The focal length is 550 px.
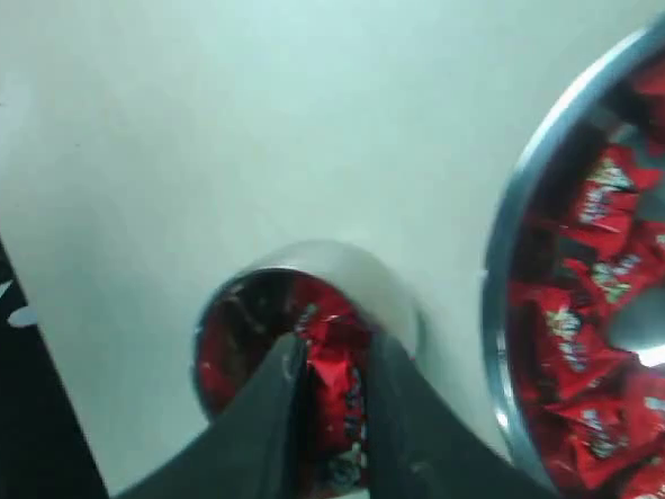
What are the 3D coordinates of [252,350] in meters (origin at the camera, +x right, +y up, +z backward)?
(-0.030, -0.037, -0.208)

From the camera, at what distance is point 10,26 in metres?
0.290

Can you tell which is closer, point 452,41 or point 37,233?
point 452,41

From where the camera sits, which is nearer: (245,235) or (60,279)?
(245,235)

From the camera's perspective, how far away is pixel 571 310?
20.8 cm

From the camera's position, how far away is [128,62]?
0.891 ft

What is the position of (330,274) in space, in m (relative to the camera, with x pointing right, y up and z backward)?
(-0.001, -0.008, -0.178)

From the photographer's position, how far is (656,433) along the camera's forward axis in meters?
0.202

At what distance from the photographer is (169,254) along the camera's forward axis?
0.276 metres

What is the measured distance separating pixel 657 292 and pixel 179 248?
209 mm

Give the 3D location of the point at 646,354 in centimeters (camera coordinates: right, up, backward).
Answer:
(12.2, -4.0, -21.7)

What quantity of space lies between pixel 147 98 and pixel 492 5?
16.4cm

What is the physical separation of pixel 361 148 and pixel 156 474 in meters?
0.191

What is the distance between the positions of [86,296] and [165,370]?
2.27 inches

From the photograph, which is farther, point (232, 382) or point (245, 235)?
point (245, 235)

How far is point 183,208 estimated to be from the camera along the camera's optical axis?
0.889 ft

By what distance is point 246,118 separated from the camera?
0.843ft

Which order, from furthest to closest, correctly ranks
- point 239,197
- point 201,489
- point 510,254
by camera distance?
point 239,197, point 510,254, point 201,489

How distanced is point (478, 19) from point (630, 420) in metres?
0.164

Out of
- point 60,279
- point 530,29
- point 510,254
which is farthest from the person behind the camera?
point 60,279

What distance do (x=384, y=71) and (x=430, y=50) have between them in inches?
0.83

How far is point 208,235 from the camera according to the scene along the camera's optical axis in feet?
0.881

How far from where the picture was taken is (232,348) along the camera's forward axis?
0.657 feet
